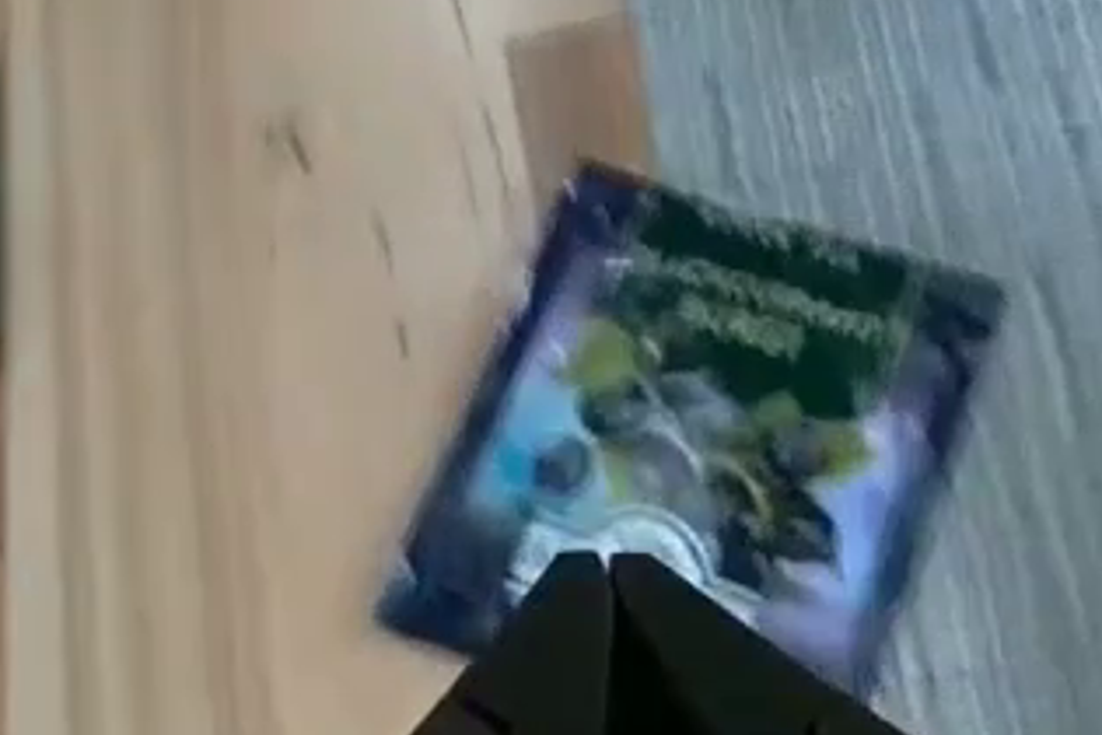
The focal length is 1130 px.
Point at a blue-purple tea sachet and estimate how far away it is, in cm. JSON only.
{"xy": [722, 418], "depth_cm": 15.7}
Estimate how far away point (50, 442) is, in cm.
17.2
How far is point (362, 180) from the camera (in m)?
0.182
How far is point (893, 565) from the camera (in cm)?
14.7
